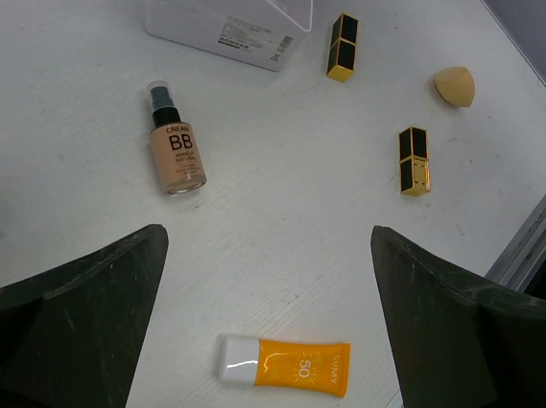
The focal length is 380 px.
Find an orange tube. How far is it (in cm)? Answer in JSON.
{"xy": [286, 365], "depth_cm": 30.5}
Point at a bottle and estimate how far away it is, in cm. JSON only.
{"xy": [176, 150], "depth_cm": 30.3}
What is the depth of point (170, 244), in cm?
31.5
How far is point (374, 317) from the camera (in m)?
0.366
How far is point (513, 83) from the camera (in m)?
0.543
